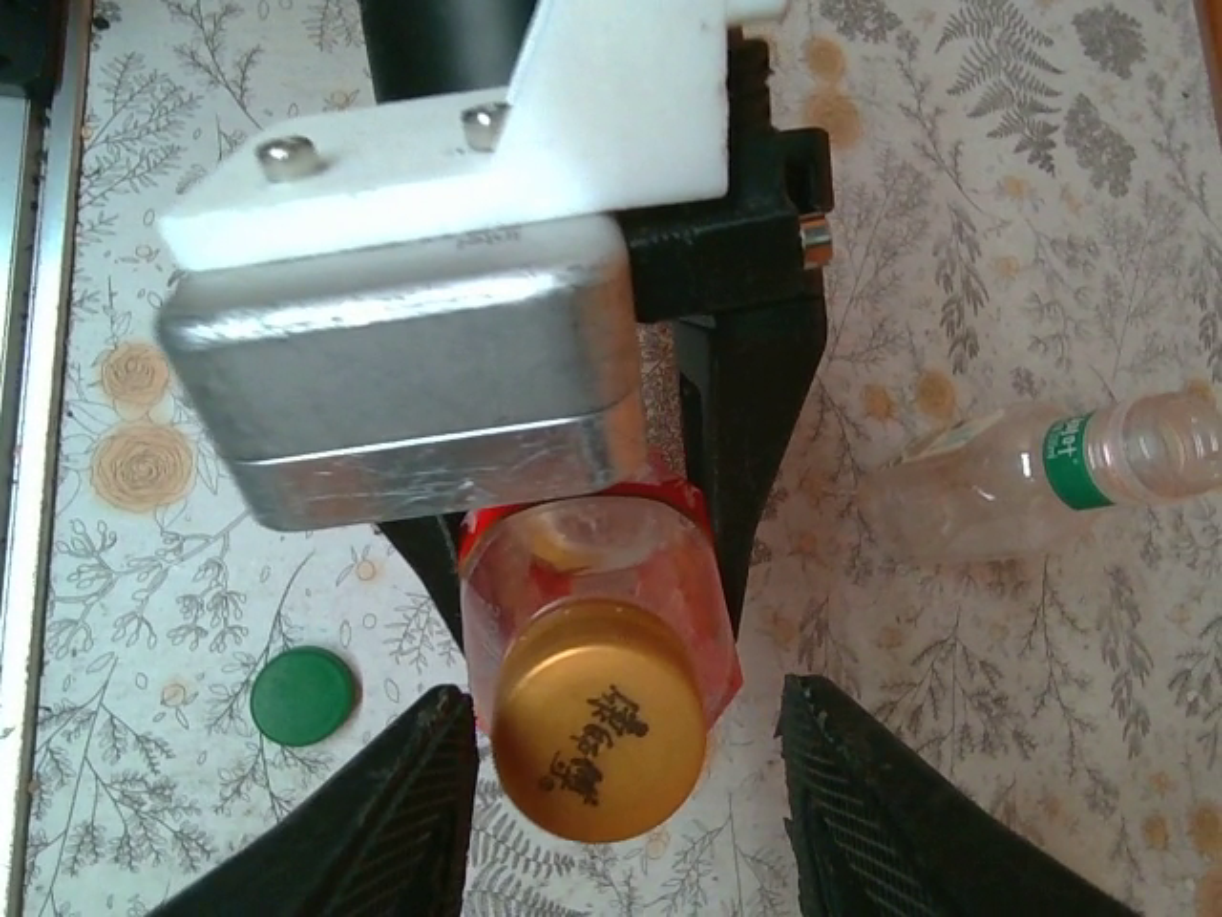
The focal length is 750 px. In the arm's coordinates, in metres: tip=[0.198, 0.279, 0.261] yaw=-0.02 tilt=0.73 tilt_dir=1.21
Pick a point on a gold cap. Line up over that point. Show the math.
Gold cap: at (600, 734)
Spot straight below the gripper: (629, 714)
Offset right in the picture ≈ -0.003 m
Offset up in the picture ≈ -0.003 m
Picture right, in the arm's axes = (cos(yaw), sin(yaw)) = (cos(-0.02), sin(-0.02)) = (1.000, -0.020)
Picture up, in the arm's axes = (-sin(yaw), cos(yaw)) = (0.020, 1.000)
Move = offset right * picture right + offset up * picture up = -0.003 * (1.000, -0.020) + (-0.003) * (0.020, 1.000) = (-0.003, -0.003) m
Target = tip + move = (0.198, 0.279) + (-0.003, -0.003) = (0.195, 0.276) m
Distance to move = sqrt((-0.003)^2 + (-0.003)^2) = 0.004 m
Lined up to begin with (within 0.02 m)? 0.004 < 0.02, so yes
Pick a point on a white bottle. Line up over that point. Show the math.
White bottle: at (1016, 482)
Spot straight below the gripper: (629, 714)
Offset right in the picture ≈ 0.214 m
Offset up in the picture ≈ 0.066 m
Picture right, in the arm's axes = (cos(yaw), sin(yaw)) = (cos(-0.02), sin(-0.02)) = (1.000, -0.020)
Picture up, in the arm's axes = (-sin(yaw), cos(yaw)) = (0.020, 1.000)
Move = offset right * picture right + offset up * picture up = 0.214 * (1.000, -0.020) + 0.066 * (0.020, 1.000) = (0.215, 0.062) m
Target = tip + move = (0.198, 0.279) + (0.215, 0.062) = (0.413, 0.341) m
Distance to move = sqrt(0.215^2 + 0.062^2) = 0.224 m
Lined up to begin with (within 0.02 m)? 0.224 >= 0.02, so no
